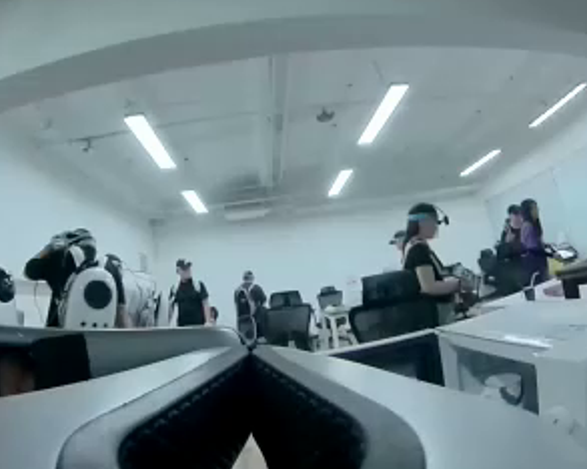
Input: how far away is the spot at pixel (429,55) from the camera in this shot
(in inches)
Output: 126.4
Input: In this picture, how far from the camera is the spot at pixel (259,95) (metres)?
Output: 3.259
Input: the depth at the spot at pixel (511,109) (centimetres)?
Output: 458.2
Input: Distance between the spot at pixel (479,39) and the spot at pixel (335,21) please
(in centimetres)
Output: 81.1
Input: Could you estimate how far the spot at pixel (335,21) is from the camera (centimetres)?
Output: 104.6
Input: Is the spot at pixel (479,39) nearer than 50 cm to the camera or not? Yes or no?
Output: no
